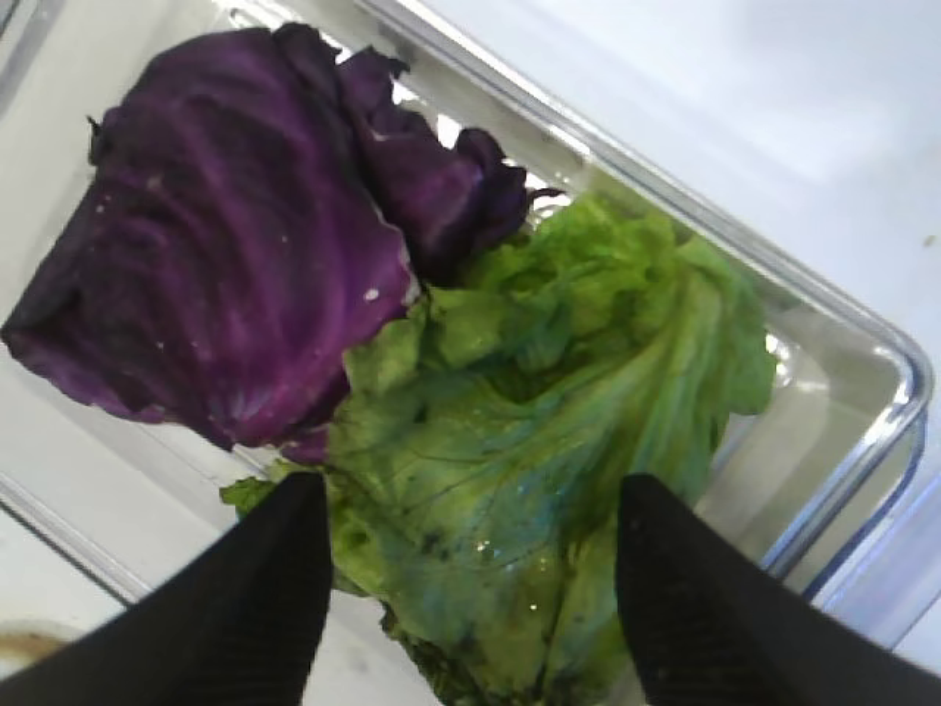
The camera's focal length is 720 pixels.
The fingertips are seven centimetres off the table.
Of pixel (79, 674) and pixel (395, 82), pixel (395, 82) is lower.
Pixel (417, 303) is four centimetres above the table.
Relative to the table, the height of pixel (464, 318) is four centimetres.
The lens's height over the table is nineteen centimetres.
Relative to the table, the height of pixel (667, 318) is three centimetres.
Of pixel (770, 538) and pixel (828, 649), pixel (770, 538) is lower.
